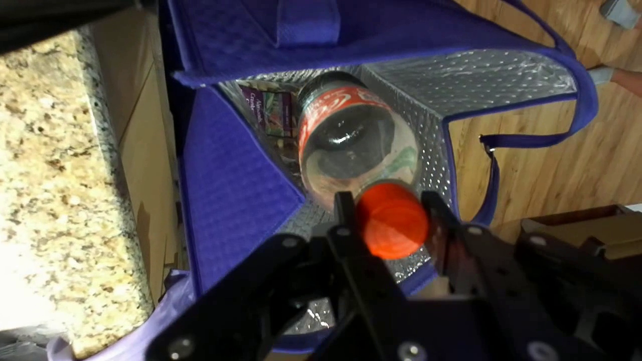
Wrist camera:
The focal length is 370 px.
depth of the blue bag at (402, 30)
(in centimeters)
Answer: 22.7 centimeters
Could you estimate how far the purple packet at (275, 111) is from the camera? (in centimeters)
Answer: 52.9 centimeters
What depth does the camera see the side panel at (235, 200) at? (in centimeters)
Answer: 30.6 centimeters
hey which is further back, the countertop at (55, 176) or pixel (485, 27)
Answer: The countertop at (55, 176)
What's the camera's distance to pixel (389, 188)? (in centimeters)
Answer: 16.1 centimeters
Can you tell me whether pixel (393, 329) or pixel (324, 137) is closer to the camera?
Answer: Pixel (393, 329)
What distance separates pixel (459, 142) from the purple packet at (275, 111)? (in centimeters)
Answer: 126.2 centimeters
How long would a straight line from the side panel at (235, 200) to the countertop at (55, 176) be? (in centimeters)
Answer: 18.3 centimeters
